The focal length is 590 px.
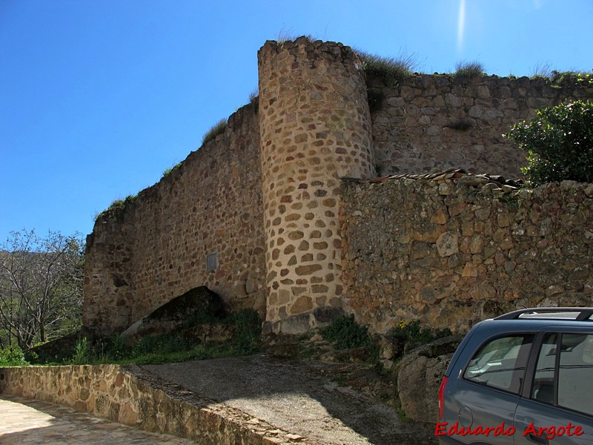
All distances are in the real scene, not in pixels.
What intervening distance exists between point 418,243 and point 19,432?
19.0ft

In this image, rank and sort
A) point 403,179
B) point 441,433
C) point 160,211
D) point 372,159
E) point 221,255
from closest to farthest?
point 441,433 → point 403,179 → point 372,159 → point 221,255 → point 160,211

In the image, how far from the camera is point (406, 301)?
8617 mm

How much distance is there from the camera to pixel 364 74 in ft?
38.4

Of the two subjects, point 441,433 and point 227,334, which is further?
point 227,334

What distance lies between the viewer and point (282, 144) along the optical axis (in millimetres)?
10844

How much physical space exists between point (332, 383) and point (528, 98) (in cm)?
798

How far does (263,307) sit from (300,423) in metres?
6.36

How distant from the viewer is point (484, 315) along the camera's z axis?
7496 mm

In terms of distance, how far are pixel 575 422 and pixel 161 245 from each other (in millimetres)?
14524

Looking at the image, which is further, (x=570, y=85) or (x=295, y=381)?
(x=570, y=85)

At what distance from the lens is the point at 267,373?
26.4 ft

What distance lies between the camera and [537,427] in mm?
3514

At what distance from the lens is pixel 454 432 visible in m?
3.99

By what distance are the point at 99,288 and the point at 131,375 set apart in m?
11.4

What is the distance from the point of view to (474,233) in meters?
7.80

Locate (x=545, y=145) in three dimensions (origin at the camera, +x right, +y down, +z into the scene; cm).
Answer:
(328, -101, 779)

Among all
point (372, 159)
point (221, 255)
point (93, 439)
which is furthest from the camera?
point (221, 255)

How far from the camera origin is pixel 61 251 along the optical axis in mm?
24688

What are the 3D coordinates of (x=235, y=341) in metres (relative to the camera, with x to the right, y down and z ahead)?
(-1.16, 2.25, 11.20)

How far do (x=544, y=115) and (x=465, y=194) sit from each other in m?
1.52

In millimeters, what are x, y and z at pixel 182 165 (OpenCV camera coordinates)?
(-3092, -1561, 16094)

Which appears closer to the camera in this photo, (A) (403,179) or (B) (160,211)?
(A) (403,179)
